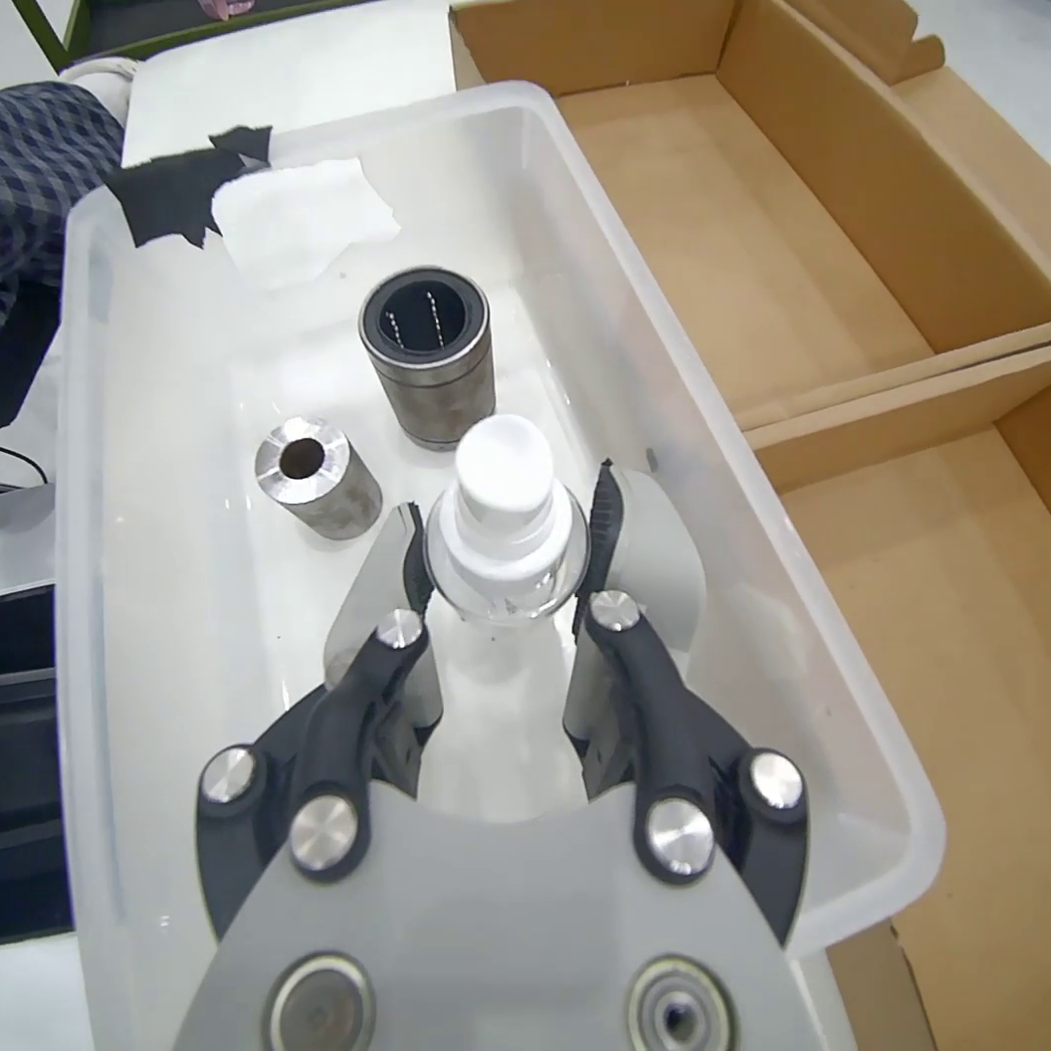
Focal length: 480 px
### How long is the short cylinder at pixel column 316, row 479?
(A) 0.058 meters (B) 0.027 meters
(A) 0.058 meters

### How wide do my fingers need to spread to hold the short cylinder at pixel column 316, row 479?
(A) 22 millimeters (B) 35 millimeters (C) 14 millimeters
(B) 35 millimeters

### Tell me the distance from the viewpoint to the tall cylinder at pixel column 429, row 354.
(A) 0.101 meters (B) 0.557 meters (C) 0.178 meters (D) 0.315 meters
(C) 0.178 meters

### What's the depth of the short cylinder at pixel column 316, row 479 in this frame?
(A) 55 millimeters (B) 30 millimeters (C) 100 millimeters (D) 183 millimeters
(D) 183 millimeters

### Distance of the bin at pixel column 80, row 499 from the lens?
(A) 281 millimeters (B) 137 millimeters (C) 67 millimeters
(B) 137 millimeters

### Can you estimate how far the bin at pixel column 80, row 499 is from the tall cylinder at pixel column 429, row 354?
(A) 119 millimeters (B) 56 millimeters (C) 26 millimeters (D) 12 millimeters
(A) 119 millimeters

